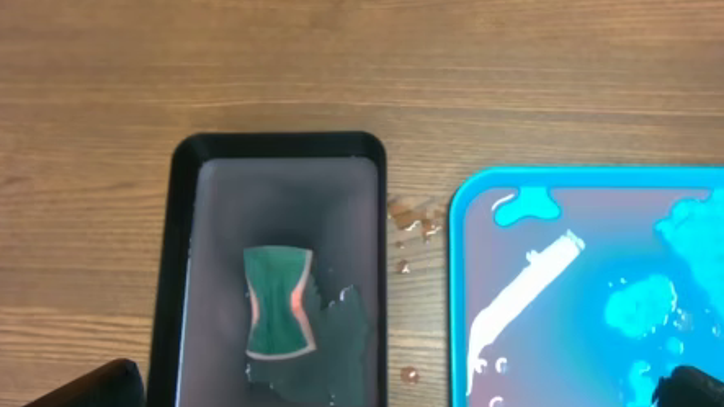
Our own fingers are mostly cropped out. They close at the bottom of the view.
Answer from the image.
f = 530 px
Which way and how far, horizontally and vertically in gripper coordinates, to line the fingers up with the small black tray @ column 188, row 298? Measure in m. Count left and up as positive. (+0.188, -0.208)
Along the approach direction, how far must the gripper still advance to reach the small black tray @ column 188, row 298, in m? 0.308
